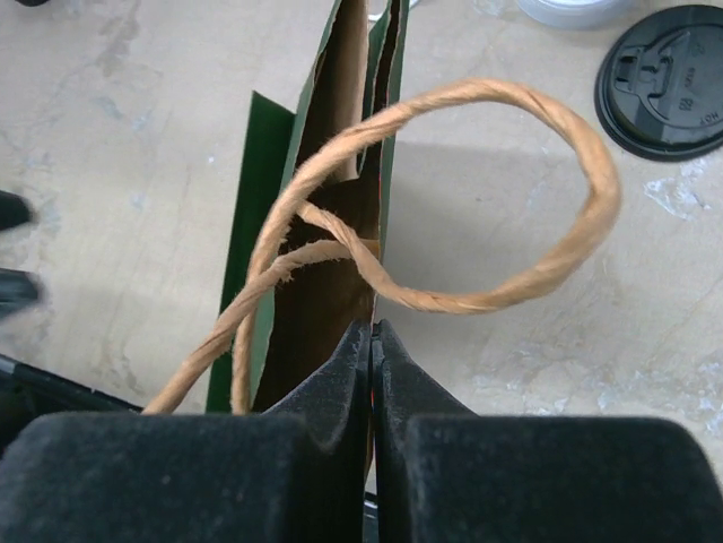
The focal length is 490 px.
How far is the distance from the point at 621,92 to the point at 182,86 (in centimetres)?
34.0

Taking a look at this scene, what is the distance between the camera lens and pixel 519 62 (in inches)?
12.72

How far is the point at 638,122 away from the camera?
11.09 inches

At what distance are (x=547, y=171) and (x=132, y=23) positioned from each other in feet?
1.252

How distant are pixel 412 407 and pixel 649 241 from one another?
0.275 meters

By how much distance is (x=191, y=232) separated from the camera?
0.420m

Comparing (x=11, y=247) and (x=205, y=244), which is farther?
(x=11, y=247)

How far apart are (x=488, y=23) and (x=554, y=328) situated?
0.209 m

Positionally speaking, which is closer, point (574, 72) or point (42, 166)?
point (574, 72)

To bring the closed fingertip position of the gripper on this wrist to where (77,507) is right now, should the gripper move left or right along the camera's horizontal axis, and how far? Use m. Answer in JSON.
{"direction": "left", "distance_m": 0.021}

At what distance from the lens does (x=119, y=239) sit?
449mm

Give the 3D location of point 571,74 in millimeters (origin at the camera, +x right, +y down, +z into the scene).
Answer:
(135, -127, 311)

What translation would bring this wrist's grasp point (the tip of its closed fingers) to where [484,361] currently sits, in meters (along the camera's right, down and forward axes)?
(0.081, 0.044, 0.182)

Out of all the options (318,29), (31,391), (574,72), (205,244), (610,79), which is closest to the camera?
(610,79)

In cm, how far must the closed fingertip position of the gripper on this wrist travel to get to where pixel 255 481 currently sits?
11.8

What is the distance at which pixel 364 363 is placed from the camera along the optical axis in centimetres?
10.8

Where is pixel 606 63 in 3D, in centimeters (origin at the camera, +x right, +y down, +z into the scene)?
(14.9, -12.7, 29.5)

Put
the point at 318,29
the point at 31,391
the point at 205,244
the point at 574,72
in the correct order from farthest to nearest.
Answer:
1. the point at 31,391
2. the point at 205,244
3. the point at 318,29
4. the point at 574,72

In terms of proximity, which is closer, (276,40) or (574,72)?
(574,72)

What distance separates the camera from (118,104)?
0.449m

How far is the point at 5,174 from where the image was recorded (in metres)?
0.504

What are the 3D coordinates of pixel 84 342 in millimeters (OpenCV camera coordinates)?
(-261, 67, 466)

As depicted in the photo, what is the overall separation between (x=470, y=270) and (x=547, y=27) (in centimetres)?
16.6

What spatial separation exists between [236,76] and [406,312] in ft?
0.775

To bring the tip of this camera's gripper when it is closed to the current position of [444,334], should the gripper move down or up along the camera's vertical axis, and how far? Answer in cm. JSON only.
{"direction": "down", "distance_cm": 2.6}

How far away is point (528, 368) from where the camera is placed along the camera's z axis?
32.1cm

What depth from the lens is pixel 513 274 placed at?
1.065 feet
